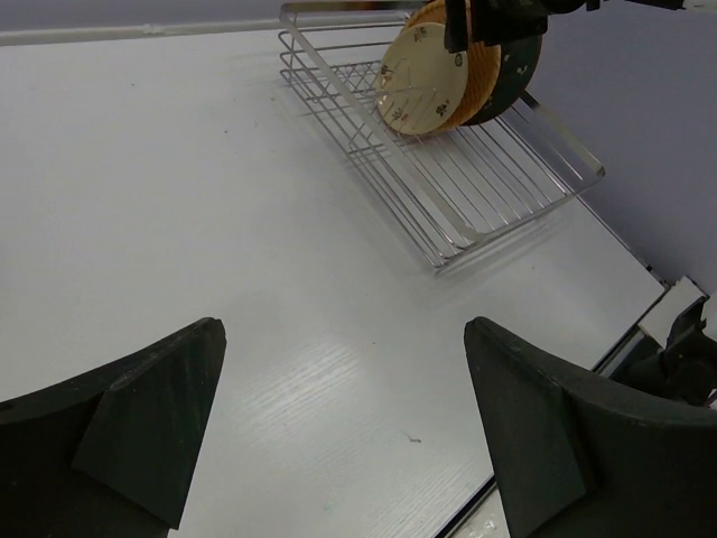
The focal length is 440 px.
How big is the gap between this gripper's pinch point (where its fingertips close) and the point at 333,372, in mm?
296

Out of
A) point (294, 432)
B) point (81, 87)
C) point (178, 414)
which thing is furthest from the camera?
point (81, 87)

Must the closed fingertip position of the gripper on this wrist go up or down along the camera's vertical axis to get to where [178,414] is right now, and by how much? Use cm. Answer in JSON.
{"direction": "down", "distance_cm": 2.0}

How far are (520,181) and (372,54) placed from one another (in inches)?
13.30

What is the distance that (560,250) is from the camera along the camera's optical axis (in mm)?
659

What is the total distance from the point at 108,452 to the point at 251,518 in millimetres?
310

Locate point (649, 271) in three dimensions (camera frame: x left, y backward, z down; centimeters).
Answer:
(-47.2, -71.3, -0.6)

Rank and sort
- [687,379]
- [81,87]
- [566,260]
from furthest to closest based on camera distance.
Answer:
[566,260]
[81,87]
[687,379]

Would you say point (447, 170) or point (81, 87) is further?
point (447, 170)

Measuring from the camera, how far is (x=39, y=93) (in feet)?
1.596

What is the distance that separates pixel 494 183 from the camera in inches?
27.14

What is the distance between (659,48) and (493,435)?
0.763 meters

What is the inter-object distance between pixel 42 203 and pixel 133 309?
5.72 inches

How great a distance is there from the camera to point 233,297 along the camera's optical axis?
43.9 cm

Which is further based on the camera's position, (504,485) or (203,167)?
(203,167)

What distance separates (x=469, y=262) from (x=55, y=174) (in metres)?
0.483

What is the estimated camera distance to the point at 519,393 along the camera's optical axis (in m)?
0.101

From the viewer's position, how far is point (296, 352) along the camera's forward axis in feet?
1.414

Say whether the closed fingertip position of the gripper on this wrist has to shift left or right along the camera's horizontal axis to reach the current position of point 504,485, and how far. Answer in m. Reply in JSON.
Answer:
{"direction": "right", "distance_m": 0.043}

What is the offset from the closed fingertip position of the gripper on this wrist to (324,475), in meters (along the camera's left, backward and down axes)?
(0.027, -0.231, 0.158)

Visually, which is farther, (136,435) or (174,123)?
(174,123)

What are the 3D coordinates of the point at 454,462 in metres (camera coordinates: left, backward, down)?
(-0.091, -0.428, 0.183)

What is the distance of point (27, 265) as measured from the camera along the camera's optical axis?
387 mm

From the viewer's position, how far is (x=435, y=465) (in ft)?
1.375

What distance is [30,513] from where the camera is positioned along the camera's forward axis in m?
0.067

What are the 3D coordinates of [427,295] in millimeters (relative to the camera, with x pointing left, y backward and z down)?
(-78, -525, 24)

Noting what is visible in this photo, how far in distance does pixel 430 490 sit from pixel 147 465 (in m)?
0.365
